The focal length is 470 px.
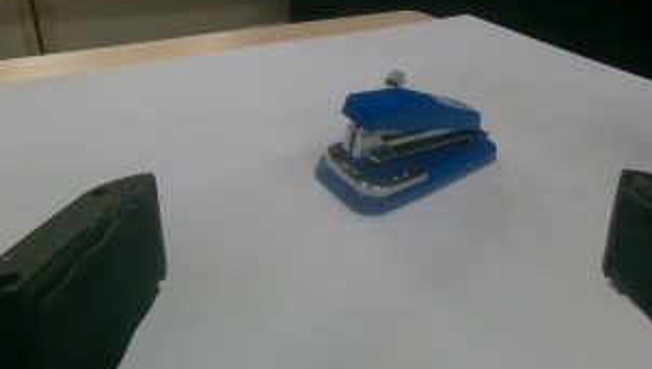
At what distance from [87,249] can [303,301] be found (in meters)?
0.158

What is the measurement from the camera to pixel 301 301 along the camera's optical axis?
0.716 feet

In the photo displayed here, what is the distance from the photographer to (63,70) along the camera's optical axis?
425 mm

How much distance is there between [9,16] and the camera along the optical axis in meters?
1.238

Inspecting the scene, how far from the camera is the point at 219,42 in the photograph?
0.520 m

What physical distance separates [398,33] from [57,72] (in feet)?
1.213

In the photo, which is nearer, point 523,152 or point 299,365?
point 299,365

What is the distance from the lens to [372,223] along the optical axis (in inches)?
10.58

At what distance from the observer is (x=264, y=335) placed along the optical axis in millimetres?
201

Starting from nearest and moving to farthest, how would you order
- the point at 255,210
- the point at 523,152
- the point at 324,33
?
1. the point at 255,210
2. the point at 523,152
3. the point at 324,33

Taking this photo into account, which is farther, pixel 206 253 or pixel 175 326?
pixel 206 253

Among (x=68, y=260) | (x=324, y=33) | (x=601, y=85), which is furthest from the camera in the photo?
(x=324, y=33)

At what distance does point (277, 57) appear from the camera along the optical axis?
0.452 meters

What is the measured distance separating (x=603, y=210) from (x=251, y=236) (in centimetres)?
23.1

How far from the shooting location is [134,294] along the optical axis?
78 millimetres

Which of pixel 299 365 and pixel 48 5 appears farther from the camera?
pixel 48 5

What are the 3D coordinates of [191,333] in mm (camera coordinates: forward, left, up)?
(197, 55, -61)

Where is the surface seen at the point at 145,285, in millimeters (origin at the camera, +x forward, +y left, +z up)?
(81, 31, -17)

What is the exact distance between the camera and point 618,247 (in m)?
0.084

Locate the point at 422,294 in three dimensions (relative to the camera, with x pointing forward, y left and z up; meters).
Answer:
(0.229, -0.047, -0.053)

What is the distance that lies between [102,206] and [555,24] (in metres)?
1.004

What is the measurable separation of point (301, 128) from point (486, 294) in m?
0.179

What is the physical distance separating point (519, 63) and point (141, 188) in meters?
0.527
